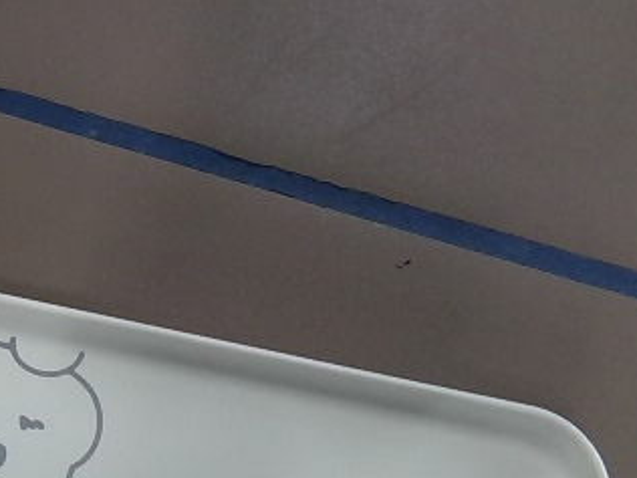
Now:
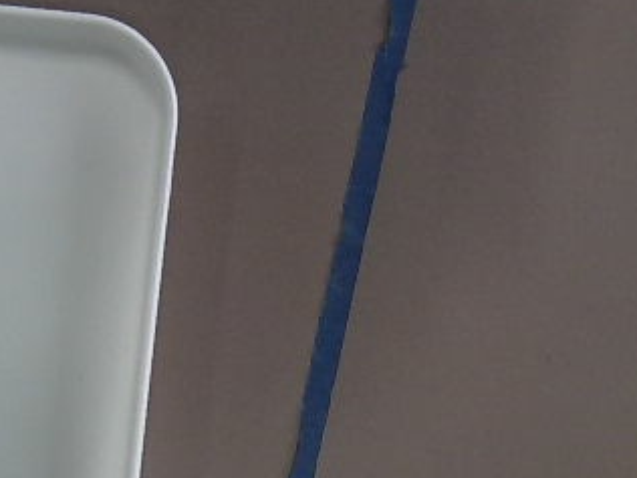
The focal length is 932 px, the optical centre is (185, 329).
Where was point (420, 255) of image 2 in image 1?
out of view
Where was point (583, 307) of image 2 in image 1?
out of view
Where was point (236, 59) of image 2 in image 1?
out of view
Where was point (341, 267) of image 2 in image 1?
out of view
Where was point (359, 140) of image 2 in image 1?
out of view
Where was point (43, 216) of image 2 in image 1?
out of view
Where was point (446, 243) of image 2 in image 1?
out of view
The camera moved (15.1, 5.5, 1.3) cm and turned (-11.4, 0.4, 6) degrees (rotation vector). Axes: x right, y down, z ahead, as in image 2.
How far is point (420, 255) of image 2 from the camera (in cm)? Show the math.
Same point in image 1: out of view, so can't triangulate
Depth ≈ 33.4 cm
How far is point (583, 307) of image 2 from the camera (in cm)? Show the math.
Same point in image 1: out of view, so can't triangulate
Depth ≈ 33.5 cm
